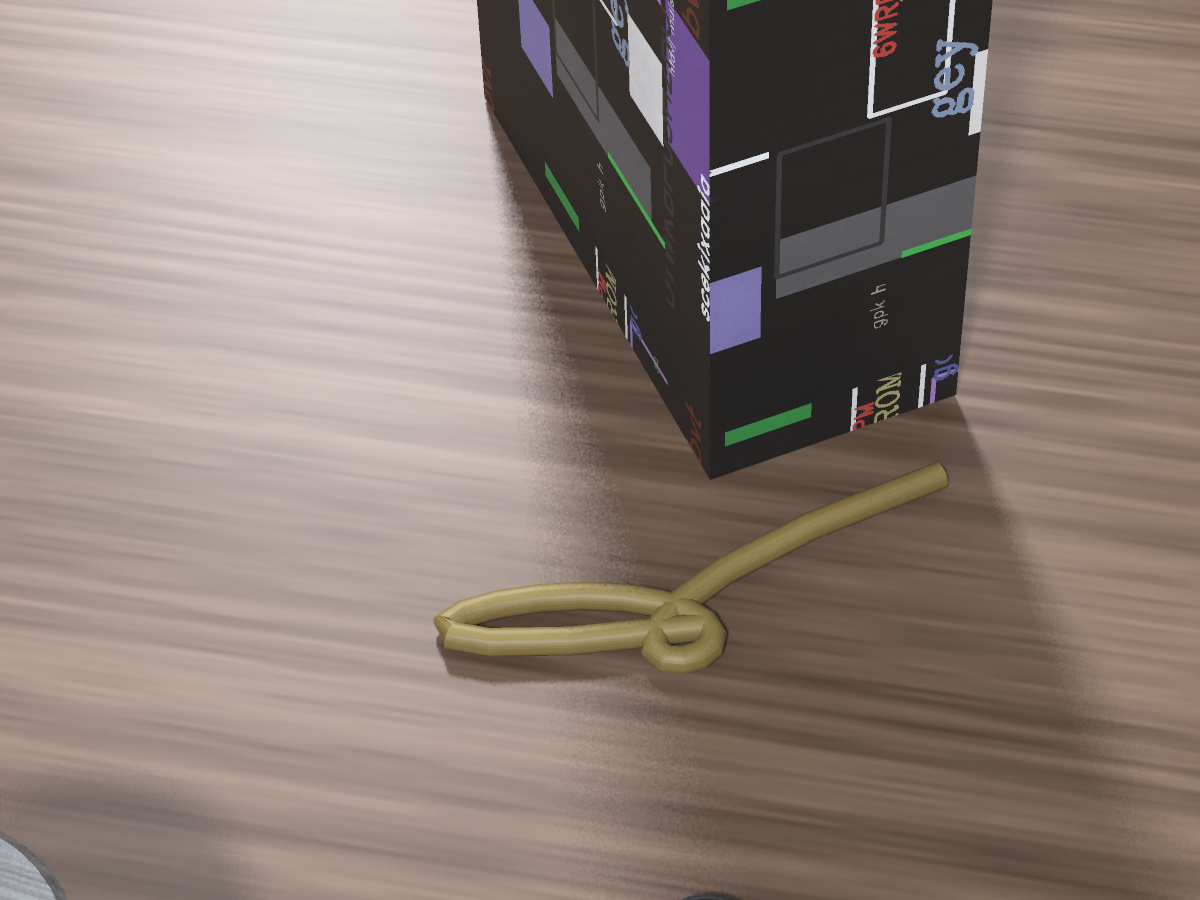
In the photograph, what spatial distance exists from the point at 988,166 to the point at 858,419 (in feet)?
0.314

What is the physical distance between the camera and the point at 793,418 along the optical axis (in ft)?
2.247

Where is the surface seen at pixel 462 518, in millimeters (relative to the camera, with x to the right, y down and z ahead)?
(-32, 16, 685)

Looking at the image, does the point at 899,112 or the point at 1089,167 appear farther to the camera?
the point at 1089,167

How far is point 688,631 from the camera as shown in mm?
655

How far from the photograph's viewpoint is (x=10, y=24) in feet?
2.628

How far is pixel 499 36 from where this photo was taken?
741mm

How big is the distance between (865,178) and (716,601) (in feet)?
0.333

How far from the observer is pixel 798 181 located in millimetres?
627

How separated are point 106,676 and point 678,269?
155 mm

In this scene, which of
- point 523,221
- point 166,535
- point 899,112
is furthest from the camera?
point 523,221

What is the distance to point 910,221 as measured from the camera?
65.1 cm

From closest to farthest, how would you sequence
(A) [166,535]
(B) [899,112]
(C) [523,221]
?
(B) [899,112]
(A) [166,535]
(C) [523,221]

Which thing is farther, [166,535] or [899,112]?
[166,535]

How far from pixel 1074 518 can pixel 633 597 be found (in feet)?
0.340

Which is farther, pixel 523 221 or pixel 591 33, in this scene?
pixel 523 221

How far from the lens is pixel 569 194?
72.6 centimetres

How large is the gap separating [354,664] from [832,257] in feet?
0.452

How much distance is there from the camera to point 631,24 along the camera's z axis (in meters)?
0.633

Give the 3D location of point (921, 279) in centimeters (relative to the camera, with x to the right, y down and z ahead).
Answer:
(7.2, -3.8, 66.7)

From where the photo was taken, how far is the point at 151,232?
0.748 m

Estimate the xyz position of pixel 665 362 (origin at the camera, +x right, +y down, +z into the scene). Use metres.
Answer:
(0.015, -0.020, 0.693)

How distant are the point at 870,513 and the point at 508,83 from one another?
0.152 metres
